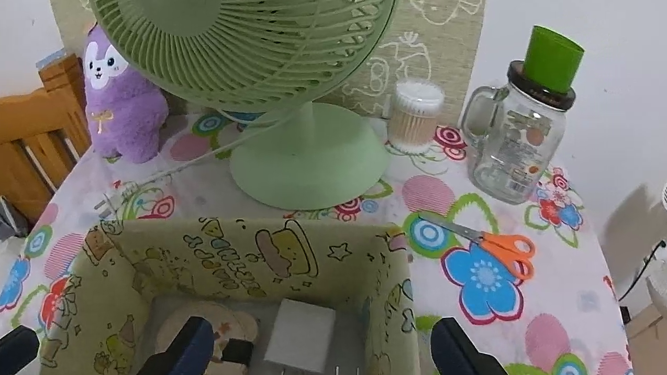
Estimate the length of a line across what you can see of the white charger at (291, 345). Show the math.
Actual size ≈ 3.9 cm
Opposite edges: (269, 340), (327, 354)
Size in the image = √((327 − 269)² + (354 − 340)²) = 60 px
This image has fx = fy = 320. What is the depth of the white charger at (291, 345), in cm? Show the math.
Depth = focal length × actual size / size in the image = 320 × 3.9 / 60 = 20.8 cm
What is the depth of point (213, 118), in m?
0.422
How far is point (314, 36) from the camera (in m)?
0.149
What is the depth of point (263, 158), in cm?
33.4
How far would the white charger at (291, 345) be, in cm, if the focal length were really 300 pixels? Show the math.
Depth = focal length × actual size / size in the image = 300 × 3.9 / 60 = 19.5 cm
